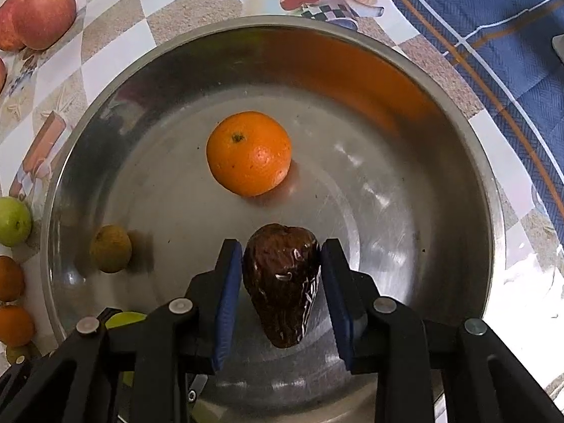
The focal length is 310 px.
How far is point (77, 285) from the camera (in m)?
0.145
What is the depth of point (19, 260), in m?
0.179
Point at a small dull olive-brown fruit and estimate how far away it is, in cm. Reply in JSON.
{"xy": [110, 247], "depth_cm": 14.4}
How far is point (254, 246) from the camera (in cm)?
12.1
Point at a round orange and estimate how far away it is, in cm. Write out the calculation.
Pixel: (249, 153)
Endpoints: (237, 113), (262, 194)
Apparent span = sqrt((262 - 237)^2 + (194 - 113)^2) = 85 px
Real span ≈ 3.9 cm
Depth = focal length * real span / apparent span = 310 * 3.9 / 85 = 14.2 cm
